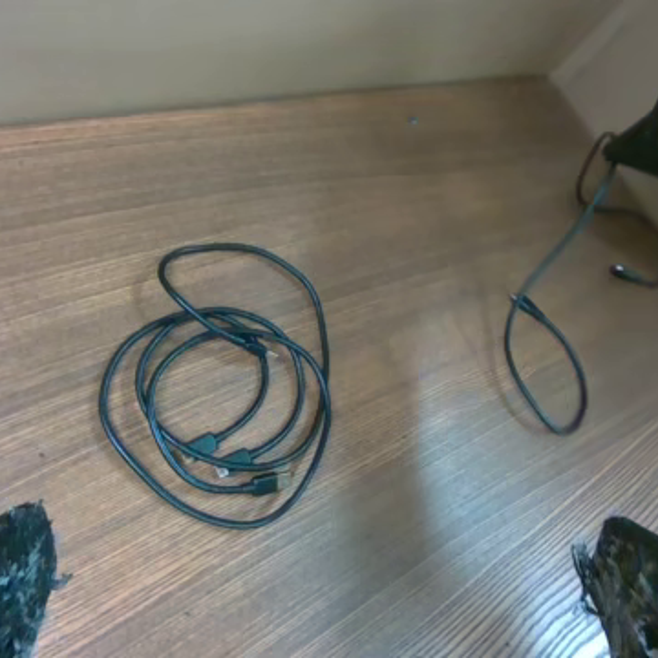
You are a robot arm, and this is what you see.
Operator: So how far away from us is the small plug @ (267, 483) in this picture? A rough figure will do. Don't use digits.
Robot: four hundred thirty-nine millimetres
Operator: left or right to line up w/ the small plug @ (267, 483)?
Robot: left
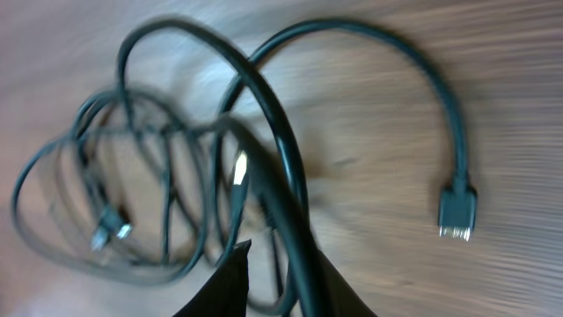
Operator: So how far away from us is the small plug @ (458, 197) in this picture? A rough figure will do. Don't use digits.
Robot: one hundred thirty-three millimetres
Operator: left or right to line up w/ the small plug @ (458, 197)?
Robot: right
